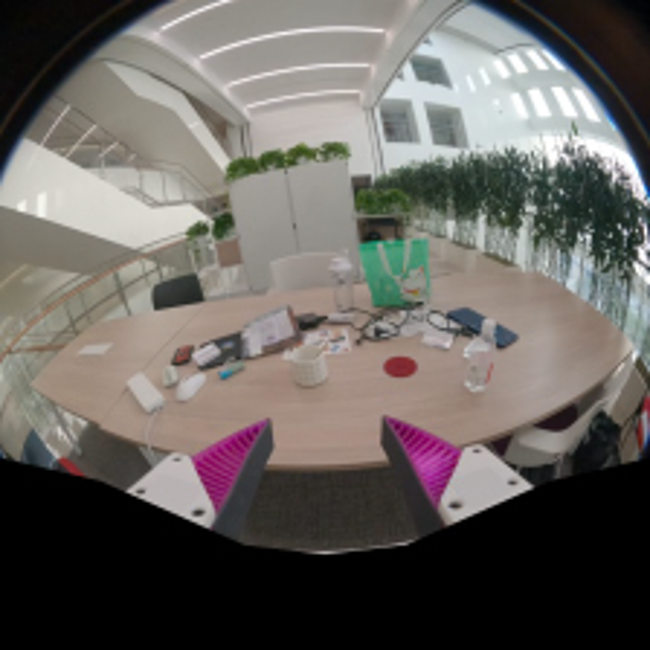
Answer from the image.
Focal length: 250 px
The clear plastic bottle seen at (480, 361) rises 16 centimeters from the table.
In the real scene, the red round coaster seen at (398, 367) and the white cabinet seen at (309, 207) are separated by 276 centimeters, point to point.
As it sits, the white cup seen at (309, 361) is 7 centimeters tall.
